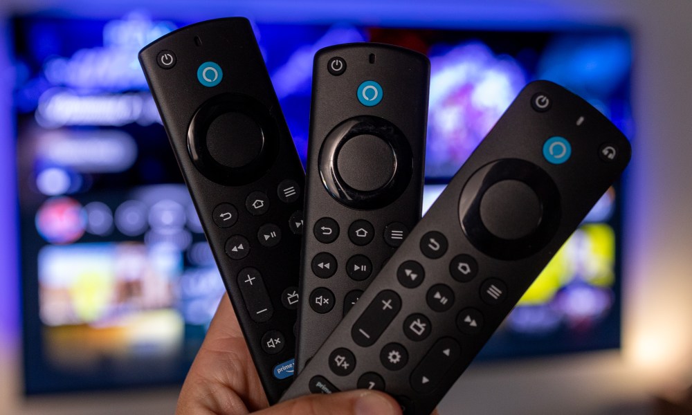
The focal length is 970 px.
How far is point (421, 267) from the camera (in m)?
0.31
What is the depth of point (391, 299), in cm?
30.5
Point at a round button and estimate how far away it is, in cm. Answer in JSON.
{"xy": [511, 209], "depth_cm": 30.3}
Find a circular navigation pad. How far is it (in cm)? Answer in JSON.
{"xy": [510, 209], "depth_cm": 30.3}
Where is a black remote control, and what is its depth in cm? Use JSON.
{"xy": [236, 176], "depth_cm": 33.3}
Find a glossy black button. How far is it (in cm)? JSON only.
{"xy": [376, 318], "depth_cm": 30.4}
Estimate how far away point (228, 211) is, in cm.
33.4
